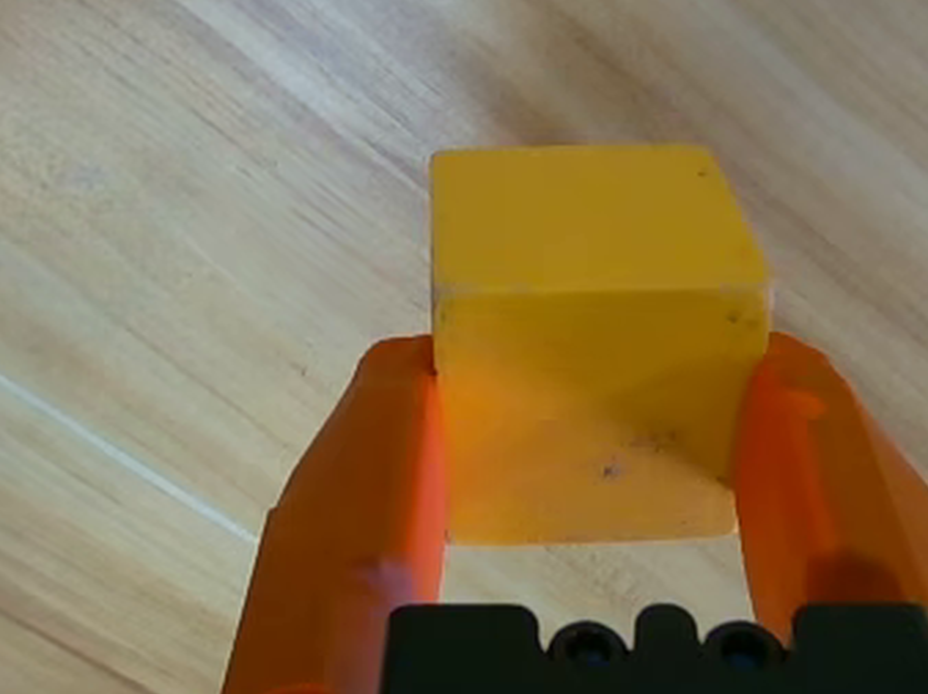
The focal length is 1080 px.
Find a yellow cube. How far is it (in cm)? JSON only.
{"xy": [602, 272], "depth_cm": 12.9}
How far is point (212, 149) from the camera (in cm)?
21.1
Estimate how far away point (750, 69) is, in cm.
20.4
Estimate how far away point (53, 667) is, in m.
0.27
